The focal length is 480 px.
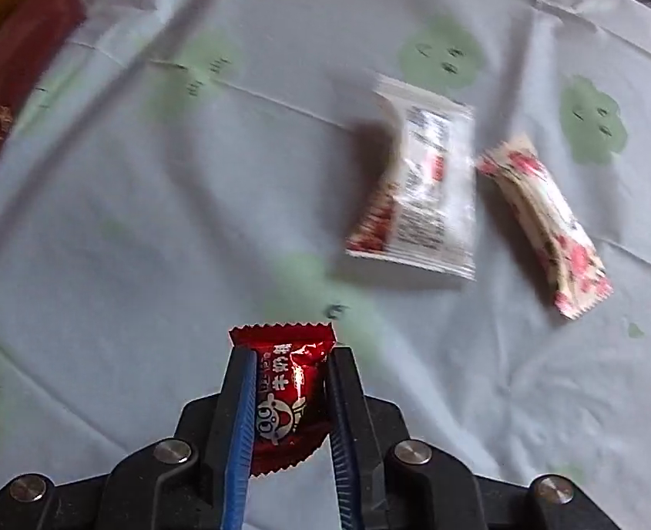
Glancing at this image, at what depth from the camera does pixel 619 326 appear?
0.18m

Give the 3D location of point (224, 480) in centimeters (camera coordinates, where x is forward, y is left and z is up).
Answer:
(7.5, 1.7, -3.7)

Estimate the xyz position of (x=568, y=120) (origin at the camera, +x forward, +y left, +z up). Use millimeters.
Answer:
(220, -130, 74)

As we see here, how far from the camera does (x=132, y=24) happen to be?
9.87 inches

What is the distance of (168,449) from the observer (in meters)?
0.08

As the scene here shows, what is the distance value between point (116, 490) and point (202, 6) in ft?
0.90

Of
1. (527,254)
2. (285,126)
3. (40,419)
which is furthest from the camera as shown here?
(285,126)

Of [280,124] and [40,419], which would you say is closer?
[40,419]

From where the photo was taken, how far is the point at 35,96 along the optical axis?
225 millimetres

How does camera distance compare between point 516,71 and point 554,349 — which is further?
point 516,71

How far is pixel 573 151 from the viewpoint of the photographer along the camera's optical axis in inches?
8.34

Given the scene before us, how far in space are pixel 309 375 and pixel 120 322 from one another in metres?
0.10

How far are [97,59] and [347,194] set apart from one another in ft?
0.57

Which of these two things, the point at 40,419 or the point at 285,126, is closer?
the point at 40,419

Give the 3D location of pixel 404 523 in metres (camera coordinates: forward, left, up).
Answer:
(0.070, -0.014, -0.043)

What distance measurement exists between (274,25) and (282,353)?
20.3cm

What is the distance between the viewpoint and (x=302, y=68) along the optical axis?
0.748 ft

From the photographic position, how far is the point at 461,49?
0.24 m

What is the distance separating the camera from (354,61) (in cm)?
23.2

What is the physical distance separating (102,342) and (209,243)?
0.194 feet

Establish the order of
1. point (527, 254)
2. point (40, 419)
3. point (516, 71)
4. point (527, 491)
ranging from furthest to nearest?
1. point (516, 71)
2. point (527, 254)
3. point (40, 419)
4. point (527, 491)

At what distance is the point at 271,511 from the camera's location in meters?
0.15

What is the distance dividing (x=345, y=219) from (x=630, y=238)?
0.14 meters
